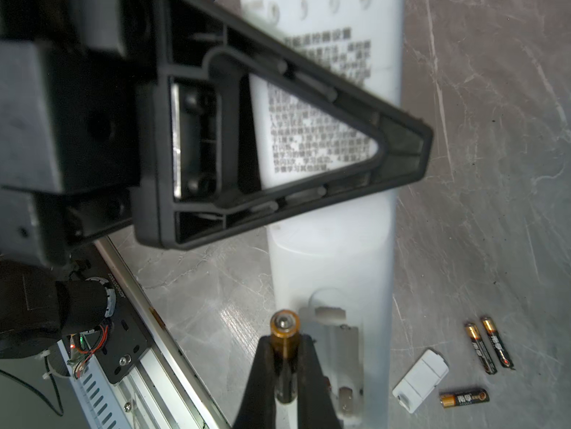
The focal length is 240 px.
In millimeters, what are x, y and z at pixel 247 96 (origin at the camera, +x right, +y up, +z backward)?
(-13, 38, -85)

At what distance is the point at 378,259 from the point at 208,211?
0.193 feet

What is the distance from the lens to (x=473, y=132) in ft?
0.974

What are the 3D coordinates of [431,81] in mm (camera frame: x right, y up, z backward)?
(198, 169, -323)

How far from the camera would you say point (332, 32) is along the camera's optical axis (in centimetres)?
6.8

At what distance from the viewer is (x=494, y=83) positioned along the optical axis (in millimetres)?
303

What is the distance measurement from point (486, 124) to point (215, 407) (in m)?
0.467

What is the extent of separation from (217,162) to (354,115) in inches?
1.70

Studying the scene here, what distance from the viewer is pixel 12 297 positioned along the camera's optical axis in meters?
0.240

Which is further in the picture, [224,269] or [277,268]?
[224,269]

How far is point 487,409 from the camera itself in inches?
9.44

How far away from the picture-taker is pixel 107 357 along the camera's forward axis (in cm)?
33.5

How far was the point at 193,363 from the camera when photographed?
12.48 inches

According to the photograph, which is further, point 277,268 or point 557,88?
point 557,88

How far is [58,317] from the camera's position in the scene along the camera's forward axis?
0.274m

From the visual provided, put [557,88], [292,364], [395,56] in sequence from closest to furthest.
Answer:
1. [395,56]
2. [292,364]
3. [557,88]

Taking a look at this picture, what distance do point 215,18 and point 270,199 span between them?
1.82 inches

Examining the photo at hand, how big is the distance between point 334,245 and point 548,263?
313 millimetres

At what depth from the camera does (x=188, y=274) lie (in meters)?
0.344

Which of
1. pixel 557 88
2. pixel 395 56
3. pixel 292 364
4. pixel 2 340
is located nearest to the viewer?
pixel 395 56

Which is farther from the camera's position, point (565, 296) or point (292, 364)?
point (565, 296)

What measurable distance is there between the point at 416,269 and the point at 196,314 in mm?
282

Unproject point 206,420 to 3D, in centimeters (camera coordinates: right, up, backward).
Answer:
(-9.5, -23.1, -30.1)
